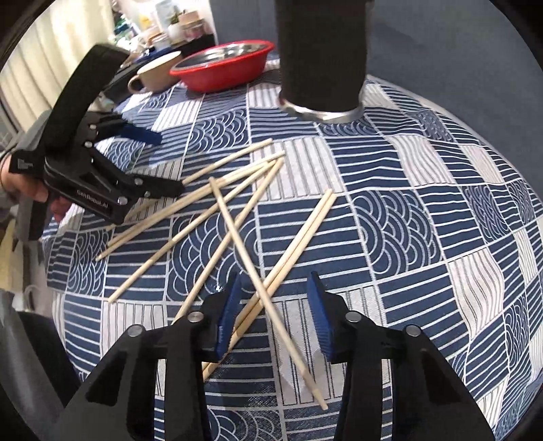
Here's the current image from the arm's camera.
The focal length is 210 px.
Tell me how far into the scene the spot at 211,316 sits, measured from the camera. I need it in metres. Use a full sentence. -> The z-distance from the camera to the spot at 211,316 is 0.078 metres.
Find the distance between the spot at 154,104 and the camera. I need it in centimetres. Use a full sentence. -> The camera is separated from the spot at 154,104 by 29.6 centimetres.
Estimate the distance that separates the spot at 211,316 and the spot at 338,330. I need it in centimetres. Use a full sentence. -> The spot at 338,330 lies at a distance from the spot at 211,316 of about 5.1 centimetres.
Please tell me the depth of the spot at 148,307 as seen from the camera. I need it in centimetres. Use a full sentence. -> Measured from the camera, the spot at 148,307 is 13.1 centimetres away.
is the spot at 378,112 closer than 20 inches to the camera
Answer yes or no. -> Yes.
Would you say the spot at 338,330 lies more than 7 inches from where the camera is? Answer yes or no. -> No.
